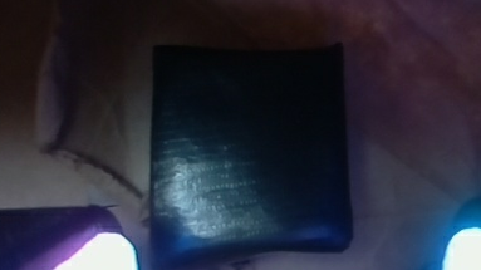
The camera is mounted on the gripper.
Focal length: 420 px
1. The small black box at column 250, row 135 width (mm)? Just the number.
40
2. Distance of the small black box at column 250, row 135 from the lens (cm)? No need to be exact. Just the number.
9
